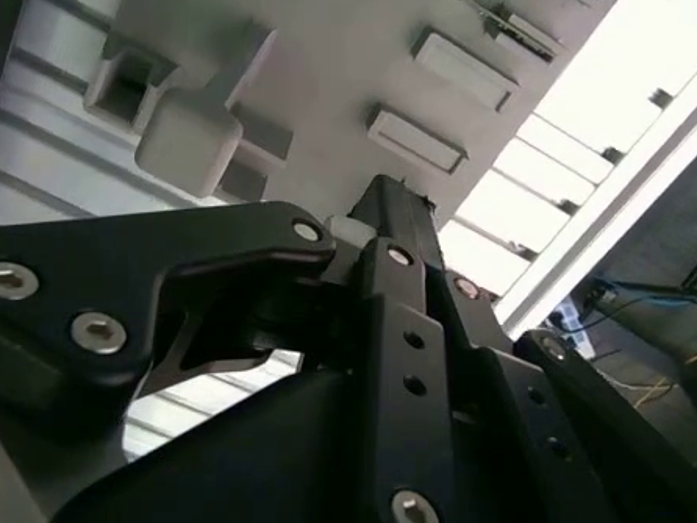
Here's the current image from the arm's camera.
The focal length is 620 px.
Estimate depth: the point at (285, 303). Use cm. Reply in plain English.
The camera depth at the point at (285, 303) is 11.2 cm.

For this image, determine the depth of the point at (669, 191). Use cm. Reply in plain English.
The camera sees the point at (669, 191) at a depth of 125.4 cm.

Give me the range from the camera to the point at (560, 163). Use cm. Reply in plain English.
Seen from the camera, the point at (560, 163) lies at a depth of 36.3 cm.

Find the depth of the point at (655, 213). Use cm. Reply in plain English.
The image puts the point at (655, 213) at a depth of 127.9 cm.

